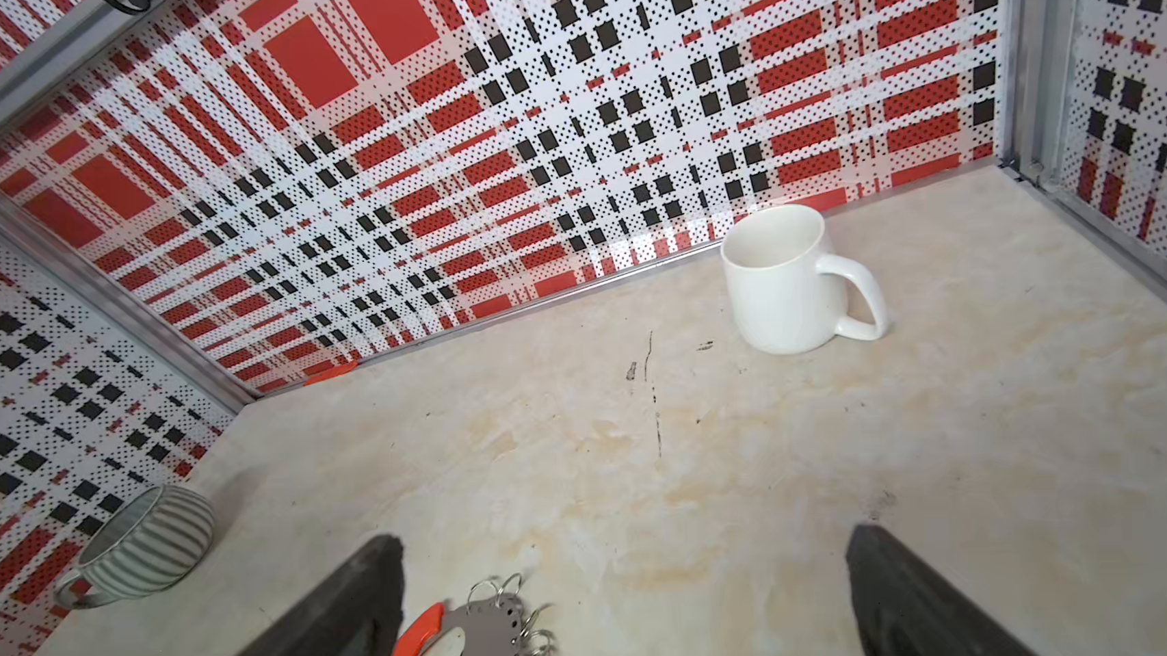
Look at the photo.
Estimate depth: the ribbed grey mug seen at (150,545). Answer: 0.477 metres
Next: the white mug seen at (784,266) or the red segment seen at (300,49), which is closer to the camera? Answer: The white mug
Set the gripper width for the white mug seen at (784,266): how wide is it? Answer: 0.097 metres
